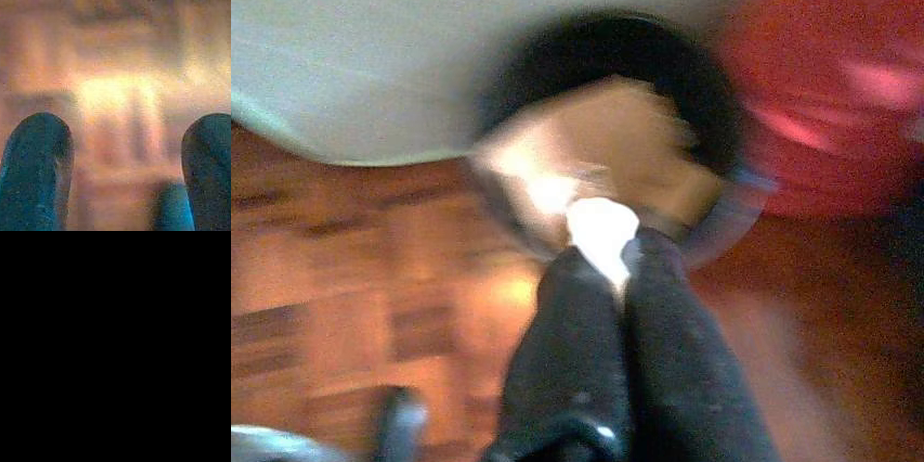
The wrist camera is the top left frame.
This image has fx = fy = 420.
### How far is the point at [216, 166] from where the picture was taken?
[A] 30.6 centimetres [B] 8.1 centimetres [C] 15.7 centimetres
B

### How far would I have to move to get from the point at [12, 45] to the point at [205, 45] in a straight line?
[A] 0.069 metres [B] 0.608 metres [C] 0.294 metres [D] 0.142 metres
C

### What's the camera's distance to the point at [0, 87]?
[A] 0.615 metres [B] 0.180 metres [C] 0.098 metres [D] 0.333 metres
A

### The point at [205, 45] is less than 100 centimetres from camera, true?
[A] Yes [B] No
A

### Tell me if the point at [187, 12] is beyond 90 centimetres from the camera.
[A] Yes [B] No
B

